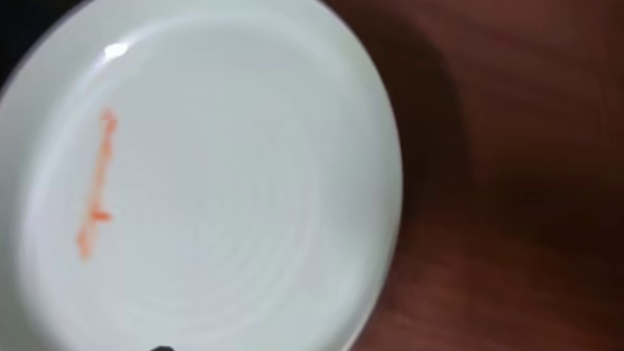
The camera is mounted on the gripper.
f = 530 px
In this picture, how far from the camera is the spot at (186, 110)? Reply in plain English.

About 0.23 meters from the camera.

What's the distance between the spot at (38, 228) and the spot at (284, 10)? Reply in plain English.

That's roughly 0.14 meters.

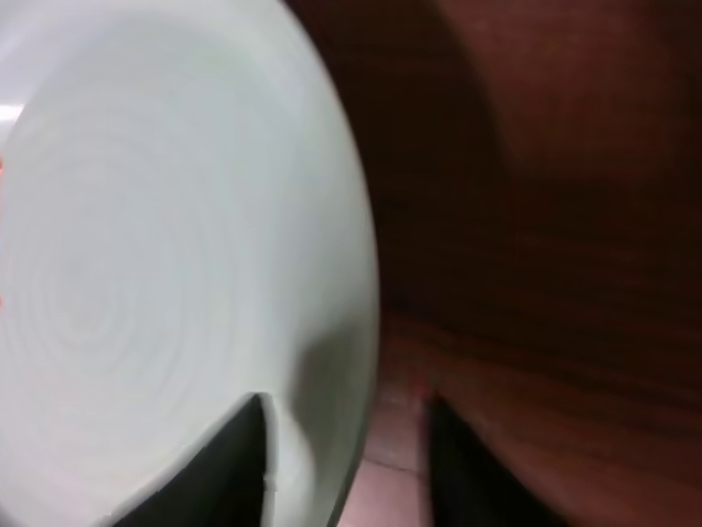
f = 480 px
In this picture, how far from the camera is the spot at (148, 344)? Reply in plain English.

About 0.14 meters from the camera.

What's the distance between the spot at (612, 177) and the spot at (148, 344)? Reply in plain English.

That's roughly 0.14 meters.

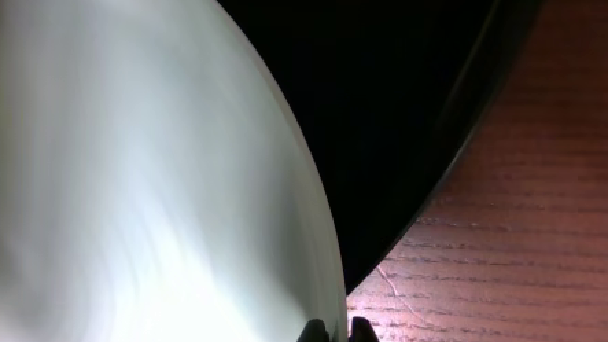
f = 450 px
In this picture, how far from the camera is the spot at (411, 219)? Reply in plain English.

About 0.11 meters from the camera.

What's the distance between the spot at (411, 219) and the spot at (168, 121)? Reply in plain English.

That's roughly 0.06 meters.

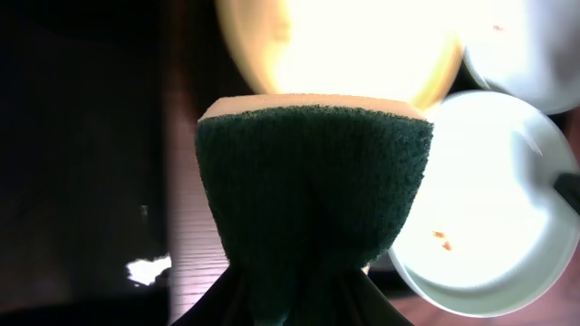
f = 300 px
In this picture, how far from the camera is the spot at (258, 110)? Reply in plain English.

About 0.07 meters from the camera.

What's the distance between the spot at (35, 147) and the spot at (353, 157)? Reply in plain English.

That's roughly 0.19 meters.

